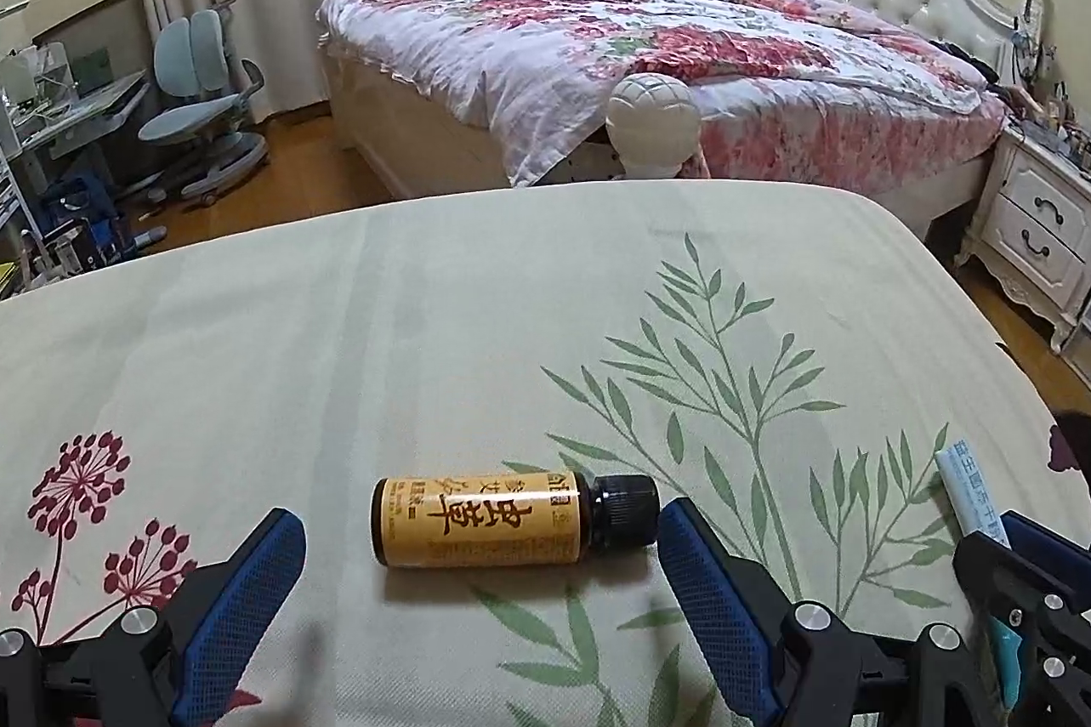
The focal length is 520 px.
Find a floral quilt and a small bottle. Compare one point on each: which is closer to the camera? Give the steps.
Floral quilt: at (809, 88), depth ≈ 53.4 cm
Small bottle: at (554, 518), depth ≈ 11.8 cm
Comparison: 11.8 < 53.4
Answer: small bottle
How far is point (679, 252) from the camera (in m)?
0.22
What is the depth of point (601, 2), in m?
0.83
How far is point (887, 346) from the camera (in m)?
0.17
